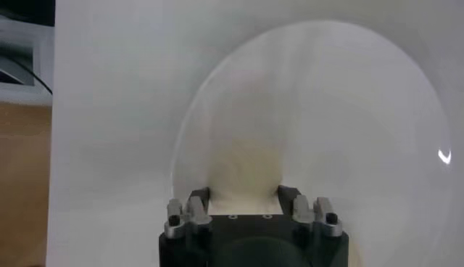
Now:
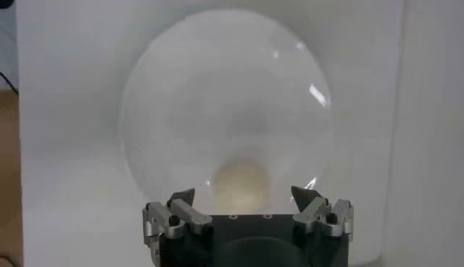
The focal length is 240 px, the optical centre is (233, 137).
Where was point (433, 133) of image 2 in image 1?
out of view
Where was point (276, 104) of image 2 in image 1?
[372, 144]
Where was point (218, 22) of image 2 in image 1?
[305, 36]
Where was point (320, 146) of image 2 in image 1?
[429, 200]
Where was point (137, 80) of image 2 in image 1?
[196, 114]
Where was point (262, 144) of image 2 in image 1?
[352, 197]
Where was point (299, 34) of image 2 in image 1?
[405, 49]
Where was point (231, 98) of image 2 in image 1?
[314, 136]
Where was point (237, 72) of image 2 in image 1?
[323, 101]
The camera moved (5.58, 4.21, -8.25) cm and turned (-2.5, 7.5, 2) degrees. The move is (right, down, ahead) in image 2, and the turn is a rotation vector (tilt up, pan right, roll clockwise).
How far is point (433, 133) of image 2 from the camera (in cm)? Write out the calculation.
Same point in image 1: out of view, so can't triangulate
Estimated depth ≈ 40.2 cm
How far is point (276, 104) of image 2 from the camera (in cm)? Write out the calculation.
Same point in image 1: (372, 144)
Lens distortion: small
With the camera's turn undone = (372, 144) rotated by (2.5, -7.5, -2) degrees = (333, 129)
Shift in x = 333 - 276 = 57 px
Pixels from centre = 333 - 233 = 100 px
Depth = (focal length × move right - pixels from centre × move ahead) / shift = (240 × 5.58 - 100 × (-8.25)) / 57 = (1339.2 - (-825)) / 57 = 2164.2 / 57 = 38.0 cm
